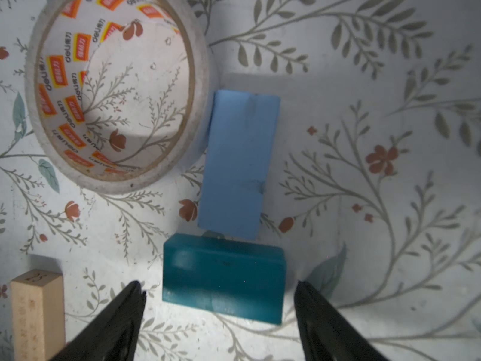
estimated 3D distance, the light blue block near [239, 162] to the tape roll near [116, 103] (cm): 8.1
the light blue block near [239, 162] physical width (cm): 2.8
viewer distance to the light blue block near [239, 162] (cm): 9.0
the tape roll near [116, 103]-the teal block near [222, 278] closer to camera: teal block
